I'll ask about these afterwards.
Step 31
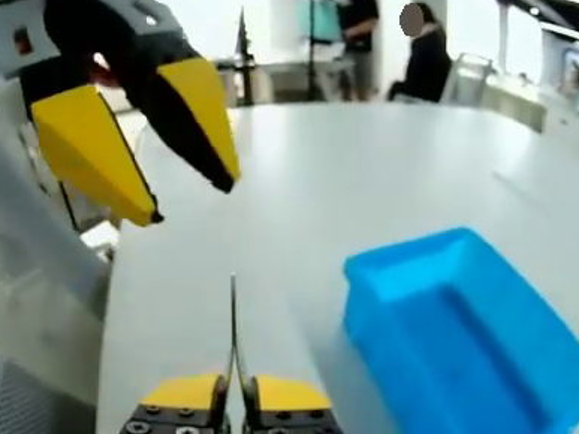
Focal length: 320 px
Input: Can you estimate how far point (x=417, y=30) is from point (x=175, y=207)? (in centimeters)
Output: 173.2
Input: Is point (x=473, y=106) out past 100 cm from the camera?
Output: Yep
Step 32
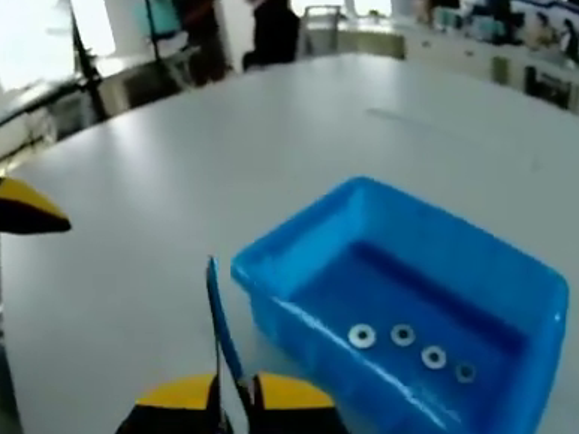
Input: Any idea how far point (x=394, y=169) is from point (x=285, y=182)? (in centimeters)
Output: 12.6
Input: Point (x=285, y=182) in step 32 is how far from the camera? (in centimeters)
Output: 33.1
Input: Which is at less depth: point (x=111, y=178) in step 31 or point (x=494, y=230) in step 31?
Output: point (x=111, y=178) in step 31
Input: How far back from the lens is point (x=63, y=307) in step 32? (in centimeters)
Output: 19.6
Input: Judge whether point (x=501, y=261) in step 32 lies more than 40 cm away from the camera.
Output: Nope
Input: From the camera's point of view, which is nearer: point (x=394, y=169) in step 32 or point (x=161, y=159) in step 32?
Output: point (x=394, y=169) in step 32
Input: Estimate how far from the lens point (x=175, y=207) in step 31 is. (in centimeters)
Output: 34.0
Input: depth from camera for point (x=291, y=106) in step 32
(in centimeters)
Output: 54.2
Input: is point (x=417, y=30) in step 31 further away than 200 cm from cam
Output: Nope
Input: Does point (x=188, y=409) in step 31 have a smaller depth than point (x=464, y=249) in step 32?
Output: Yep
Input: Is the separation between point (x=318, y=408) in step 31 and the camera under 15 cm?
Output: Yep
